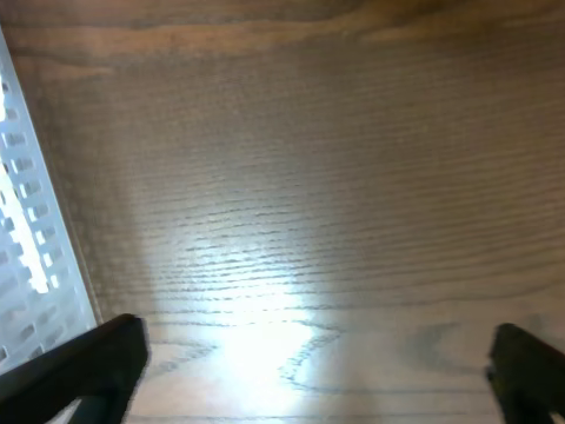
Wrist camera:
The spot at [13, 234] is how far from the camera? Tell me briefly. -> 22.0 centimetres, roughly.
distance from camera to the spot at [291, 78]? Tell me briefly. -> About 21.3 centimetres.
Estimate, in the real 3D scene, the distance from the spot at [13, 234] to the spot at [418, 180]. Tell me briefly. -> Roughly 22.9 centimetres in a straight line.
